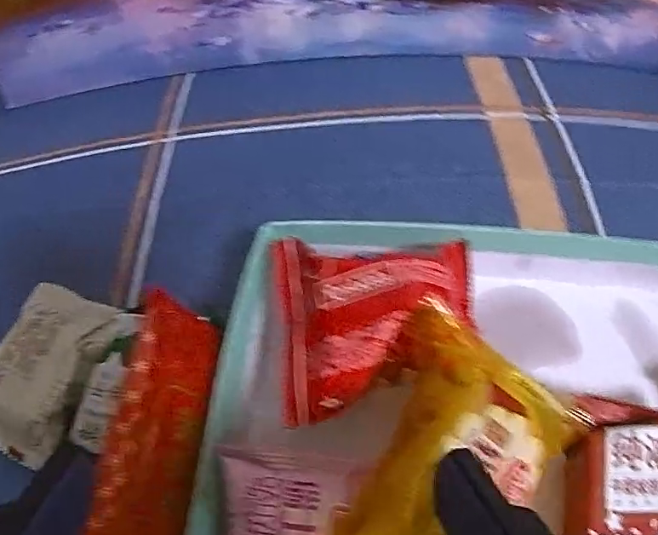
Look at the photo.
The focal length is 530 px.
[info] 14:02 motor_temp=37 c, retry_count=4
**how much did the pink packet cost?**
i can't tell its price from the photo.

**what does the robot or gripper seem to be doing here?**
it seems to be moving snack packets into or out of a tray.

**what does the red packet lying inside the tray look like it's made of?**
it looks like shiny plastic wrapper.

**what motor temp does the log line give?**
the log gives a motor temp of 37 c.

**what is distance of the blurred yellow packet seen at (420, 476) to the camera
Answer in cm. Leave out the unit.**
12.9

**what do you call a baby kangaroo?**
a joey

